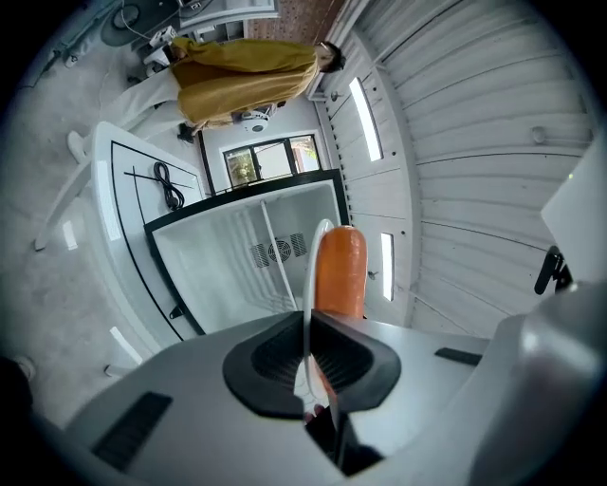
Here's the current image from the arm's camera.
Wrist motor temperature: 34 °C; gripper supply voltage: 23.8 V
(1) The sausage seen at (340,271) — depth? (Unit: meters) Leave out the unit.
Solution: 0.11
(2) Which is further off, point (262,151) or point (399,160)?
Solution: point (262,151)
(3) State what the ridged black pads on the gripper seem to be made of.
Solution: Rubber or soft plastic
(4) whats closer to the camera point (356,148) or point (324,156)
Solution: point (356,148)
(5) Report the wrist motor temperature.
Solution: 34 °C
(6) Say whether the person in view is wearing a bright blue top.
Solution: No, the person's top is mustard yellow.
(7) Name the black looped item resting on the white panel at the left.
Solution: A coiled black cable
